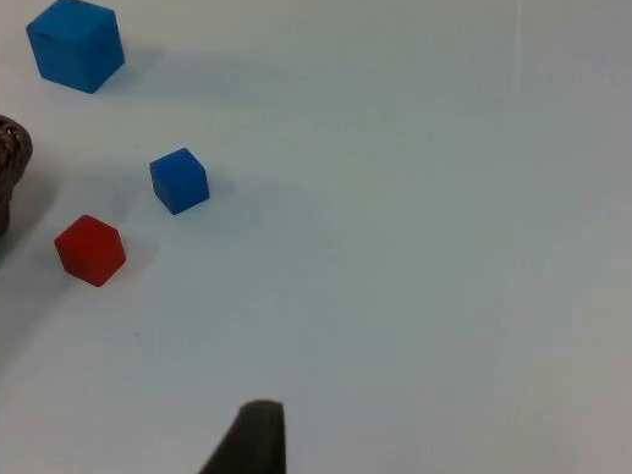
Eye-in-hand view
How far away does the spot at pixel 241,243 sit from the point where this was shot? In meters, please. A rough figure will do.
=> I'd estimate 0.50 meters.
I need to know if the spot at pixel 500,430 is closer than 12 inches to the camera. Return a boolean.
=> False
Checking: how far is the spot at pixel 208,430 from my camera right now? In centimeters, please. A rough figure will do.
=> I'd say 41 centimeters.
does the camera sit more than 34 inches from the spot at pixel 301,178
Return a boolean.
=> False
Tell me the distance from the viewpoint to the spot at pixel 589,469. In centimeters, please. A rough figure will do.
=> 40 centimeters or so.
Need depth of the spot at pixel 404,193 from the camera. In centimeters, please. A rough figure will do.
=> It's 54 centimeters away.
